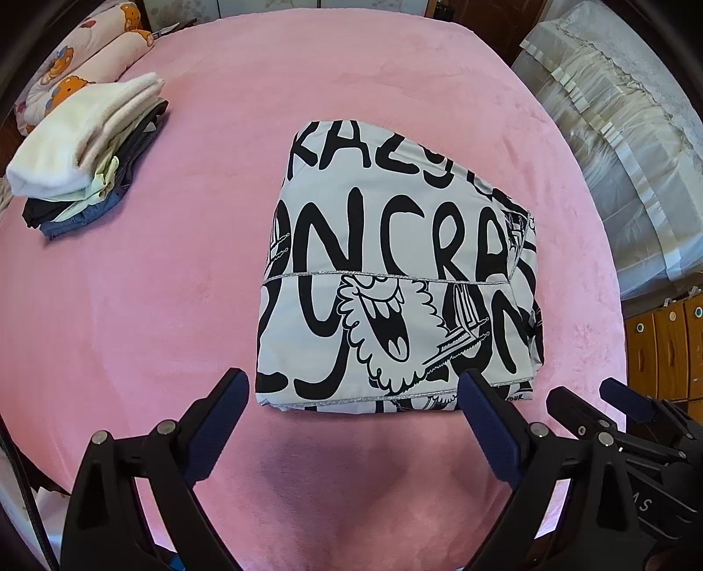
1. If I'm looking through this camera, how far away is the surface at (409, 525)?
21.1 centimeters
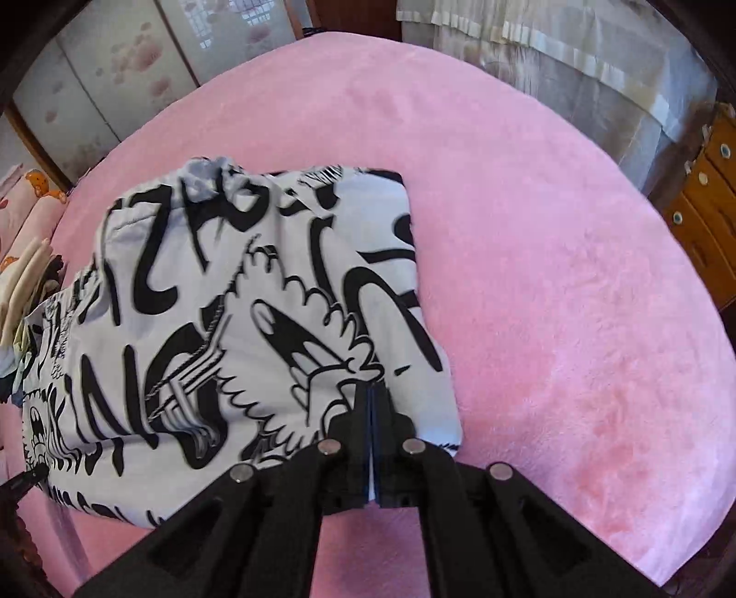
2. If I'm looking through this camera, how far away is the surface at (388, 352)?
13.2 centimeters
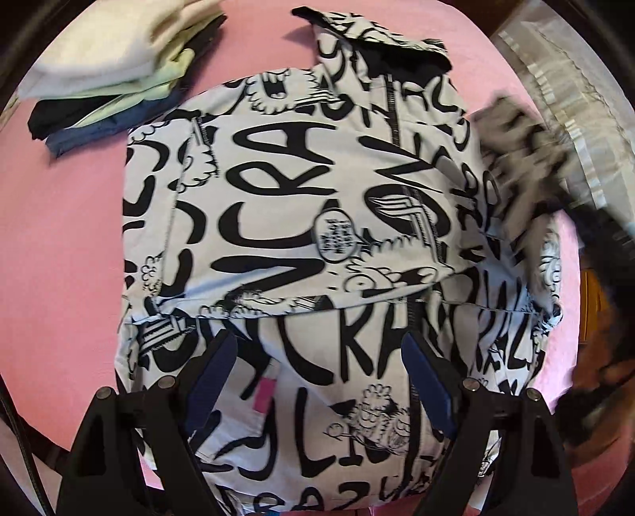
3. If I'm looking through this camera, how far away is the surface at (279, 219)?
21.7 centimeters
